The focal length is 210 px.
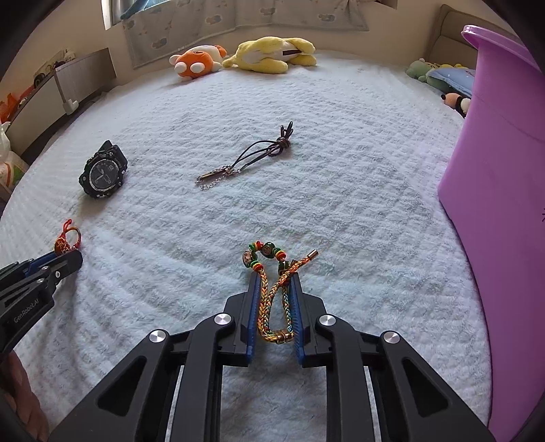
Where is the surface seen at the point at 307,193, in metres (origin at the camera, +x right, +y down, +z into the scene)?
(0.028, -0.032, 0.170)

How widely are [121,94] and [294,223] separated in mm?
847

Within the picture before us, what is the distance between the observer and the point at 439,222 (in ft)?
0.502

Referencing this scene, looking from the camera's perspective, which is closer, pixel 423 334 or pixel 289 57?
pixel 423 334

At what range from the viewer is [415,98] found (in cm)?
37.5

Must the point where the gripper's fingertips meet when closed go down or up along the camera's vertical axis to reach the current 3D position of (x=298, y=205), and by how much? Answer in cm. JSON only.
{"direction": "up", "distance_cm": 5.8}

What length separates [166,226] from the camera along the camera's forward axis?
15.3 cm

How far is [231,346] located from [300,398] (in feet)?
0.204

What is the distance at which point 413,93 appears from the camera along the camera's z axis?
1.331 ft

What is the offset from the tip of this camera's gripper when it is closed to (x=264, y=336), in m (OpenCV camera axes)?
(-0.006, 0.019, -0.027)

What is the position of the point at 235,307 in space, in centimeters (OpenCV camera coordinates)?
(-1.7, 3.3, 8.8)

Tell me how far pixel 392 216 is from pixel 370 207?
2.1 centimetres

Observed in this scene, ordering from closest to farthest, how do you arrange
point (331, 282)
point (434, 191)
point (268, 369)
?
1. point (268, 369)
2. point (331, 282)
3. point (434, 191)

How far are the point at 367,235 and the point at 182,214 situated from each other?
146mm

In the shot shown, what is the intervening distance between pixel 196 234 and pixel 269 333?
0.292 feet

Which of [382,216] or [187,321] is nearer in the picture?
[187,321]

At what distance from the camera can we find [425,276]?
12.5cm

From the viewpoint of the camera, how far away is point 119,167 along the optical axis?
18.4 centimetres

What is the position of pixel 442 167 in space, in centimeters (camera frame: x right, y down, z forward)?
(23.0, -8.8, 20.6)

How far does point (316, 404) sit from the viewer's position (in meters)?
0.085

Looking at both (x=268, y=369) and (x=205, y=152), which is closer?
(x=268, y=369)

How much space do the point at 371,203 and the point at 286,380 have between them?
14.9 centimetres

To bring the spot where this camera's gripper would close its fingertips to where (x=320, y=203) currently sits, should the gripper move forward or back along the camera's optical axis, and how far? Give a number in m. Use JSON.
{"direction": "forward", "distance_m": 0.035}

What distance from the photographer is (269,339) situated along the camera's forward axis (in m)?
0.101

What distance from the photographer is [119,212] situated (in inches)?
6.52

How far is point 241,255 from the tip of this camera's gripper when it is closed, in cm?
3.2

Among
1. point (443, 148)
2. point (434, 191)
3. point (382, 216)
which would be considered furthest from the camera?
point (443, 148)
